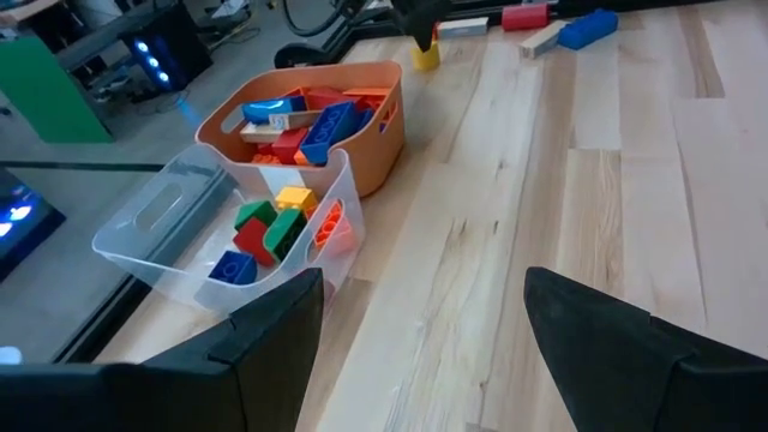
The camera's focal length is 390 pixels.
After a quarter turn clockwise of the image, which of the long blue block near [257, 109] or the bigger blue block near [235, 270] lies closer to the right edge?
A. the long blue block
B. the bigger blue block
A
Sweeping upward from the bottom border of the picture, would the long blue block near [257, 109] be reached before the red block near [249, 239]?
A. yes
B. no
B
